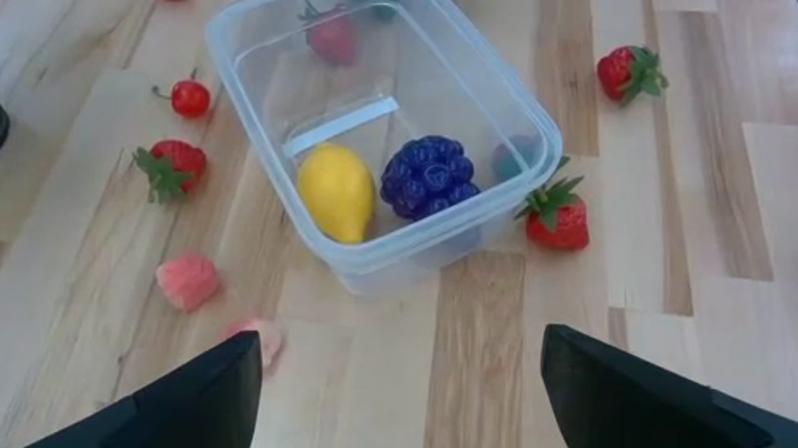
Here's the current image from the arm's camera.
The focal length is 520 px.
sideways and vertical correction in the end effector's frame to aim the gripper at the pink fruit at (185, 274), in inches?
It's 4 inches left and 2 inches down in the gripper's frame.
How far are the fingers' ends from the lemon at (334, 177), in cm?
The lemon at (334, 177) is 18 centimetres away.
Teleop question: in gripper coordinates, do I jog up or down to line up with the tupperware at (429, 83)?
Go up.
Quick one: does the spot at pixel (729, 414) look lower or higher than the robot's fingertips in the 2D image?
The spot at pixel (729, 414) is lower in the 2D image.
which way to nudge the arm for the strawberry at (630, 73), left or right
Going by the photo, right.
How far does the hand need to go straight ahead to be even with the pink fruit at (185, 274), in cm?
Roughly 16 centimetres ahead of the tips.
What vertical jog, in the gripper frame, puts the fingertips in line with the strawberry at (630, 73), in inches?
Move 2 inches up.
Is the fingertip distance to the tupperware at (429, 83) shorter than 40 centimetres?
Yep
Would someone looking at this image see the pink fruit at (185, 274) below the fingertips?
Nope.
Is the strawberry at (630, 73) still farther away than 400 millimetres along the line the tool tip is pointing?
Nope
